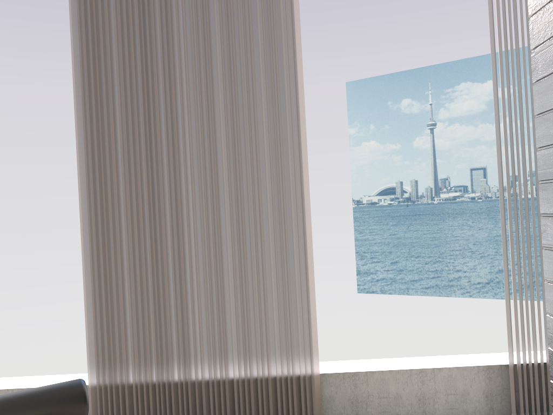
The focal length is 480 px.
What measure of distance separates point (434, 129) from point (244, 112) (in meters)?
30.2

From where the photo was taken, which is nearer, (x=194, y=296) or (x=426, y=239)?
(x=194, y=296)

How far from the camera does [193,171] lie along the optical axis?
91.6 inches

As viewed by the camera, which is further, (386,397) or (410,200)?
(410,200)

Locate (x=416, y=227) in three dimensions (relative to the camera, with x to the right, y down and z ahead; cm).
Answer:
(906, 128, 3109)

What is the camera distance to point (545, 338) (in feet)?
7.53

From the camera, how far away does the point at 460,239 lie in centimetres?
2971

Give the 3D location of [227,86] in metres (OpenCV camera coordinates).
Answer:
(-0.24, -0.59, 2.34)

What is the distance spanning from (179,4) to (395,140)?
3068 cm

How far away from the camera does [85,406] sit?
0.98 meters

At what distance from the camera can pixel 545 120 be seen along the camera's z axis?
1768 millimetres

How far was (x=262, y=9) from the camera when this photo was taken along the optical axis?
2.32m

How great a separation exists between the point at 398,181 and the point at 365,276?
691cm

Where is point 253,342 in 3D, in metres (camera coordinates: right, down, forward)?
(-0.11, 0.66, 2.33)

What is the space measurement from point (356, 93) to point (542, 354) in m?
32.2

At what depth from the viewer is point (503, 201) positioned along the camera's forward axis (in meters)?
2.31

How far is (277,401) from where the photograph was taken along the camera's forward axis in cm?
235

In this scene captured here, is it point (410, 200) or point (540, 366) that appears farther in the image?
point (410, 200)

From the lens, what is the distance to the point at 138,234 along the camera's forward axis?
2.33 meters

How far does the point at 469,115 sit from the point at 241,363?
30.2 meters

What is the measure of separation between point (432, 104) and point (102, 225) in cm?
3077
